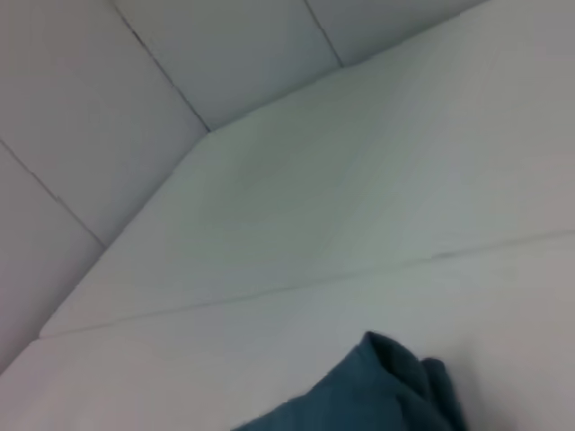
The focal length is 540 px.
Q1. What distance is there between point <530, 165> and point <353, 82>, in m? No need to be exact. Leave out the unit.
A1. 0.50

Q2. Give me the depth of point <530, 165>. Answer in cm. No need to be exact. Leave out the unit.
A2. 46

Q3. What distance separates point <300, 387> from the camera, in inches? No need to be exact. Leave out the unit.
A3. 16

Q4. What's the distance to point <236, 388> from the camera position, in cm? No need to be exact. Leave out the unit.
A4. 46

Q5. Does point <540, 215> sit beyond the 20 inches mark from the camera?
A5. no

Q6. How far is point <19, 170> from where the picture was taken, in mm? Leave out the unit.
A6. 939

